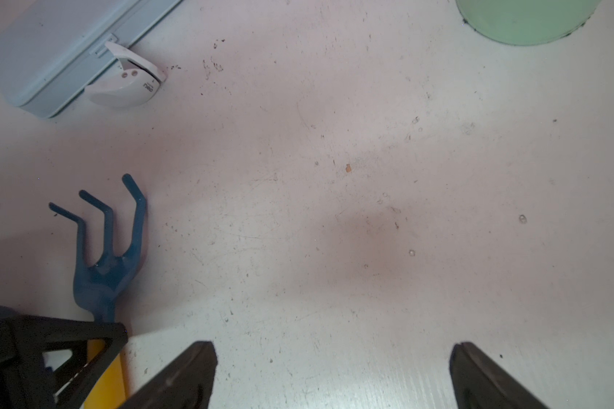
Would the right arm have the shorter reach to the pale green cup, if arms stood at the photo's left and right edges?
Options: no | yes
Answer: yes
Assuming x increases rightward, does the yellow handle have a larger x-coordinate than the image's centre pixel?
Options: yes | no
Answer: no
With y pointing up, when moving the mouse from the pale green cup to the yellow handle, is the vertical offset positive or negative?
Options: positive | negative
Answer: negative
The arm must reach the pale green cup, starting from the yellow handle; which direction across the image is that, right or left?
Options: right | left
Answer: right
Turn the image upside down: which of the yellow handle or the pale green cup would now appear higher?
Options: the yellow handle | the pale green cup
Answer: the yellow handle
